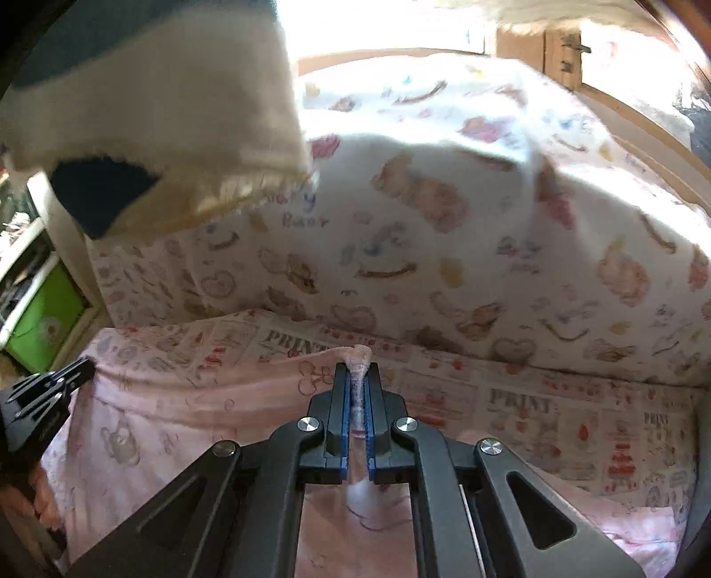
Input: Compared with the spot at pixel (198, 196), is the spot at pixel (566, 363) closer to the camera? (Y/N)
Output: N
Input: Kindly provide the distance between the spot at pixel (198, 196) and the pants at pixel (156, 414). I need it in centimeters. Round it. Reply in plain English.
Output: ~17 cm
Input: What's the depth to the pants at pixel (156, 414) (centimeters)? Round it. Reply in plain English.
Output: About 16 cm.
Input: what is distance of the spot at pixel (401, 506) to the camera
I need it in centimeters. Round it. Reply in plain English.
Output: Approximately 9 cm.
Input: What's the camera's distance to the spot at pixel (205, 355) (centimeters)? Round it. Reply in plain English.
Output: Roughly 21 cm.
